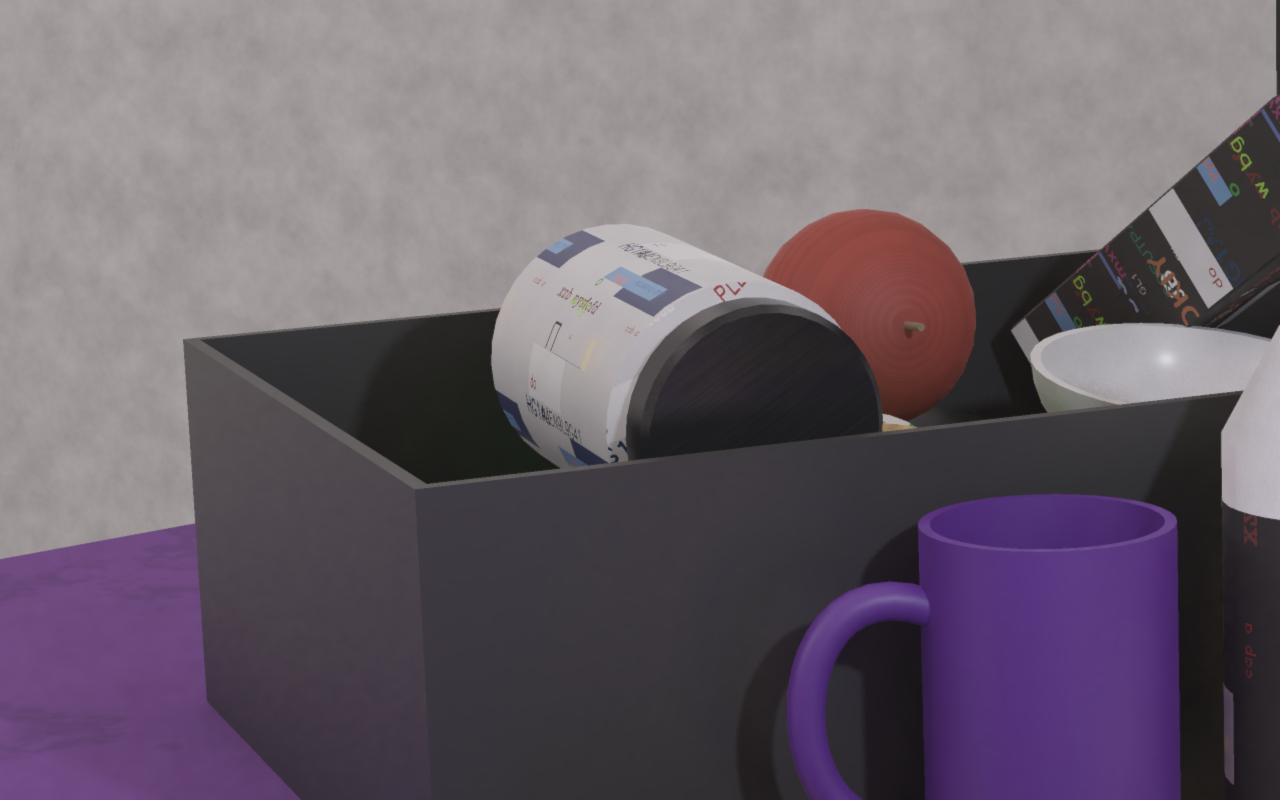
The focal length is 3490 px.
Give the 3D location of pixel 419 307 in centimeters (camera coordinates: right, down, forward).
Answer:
(-25.9, -10.9, 409.3)

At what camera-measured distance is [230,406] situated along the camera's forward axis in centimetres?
106.1

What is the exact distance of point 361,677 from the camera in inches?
37.21

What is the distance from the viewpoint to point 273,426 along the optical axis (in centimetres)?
101.1

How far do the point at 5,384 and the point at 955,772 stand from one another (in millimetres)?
3623

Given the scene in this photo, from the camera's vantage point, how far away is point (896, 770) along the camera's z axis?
0.936 m

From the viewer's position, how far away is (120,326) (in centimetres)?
429.9

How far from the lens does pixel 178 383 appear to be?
427.5cm

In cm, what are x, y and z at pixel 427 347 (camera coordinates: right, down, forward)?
(-6.9, -1.7, 114.0)

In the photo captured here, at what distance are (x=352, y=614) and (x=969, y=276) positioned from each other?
0.336m

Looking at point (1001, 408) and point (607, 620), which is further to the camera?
point (1001, 408)

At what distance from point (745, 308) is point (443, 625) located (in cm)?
12.0

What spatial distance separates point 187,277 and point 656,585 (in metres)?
3.388

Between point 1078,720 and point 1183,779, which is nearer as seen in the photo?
point 1078,720

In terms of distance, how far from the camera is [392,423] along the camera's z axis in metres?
1.140

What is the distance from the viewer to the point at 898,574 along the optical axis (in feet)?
3.039

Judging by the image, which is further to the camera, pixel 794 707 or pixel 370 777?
pixel 370 777

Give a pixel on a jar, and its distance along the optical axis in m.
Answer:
(668, 354), 0.922 m
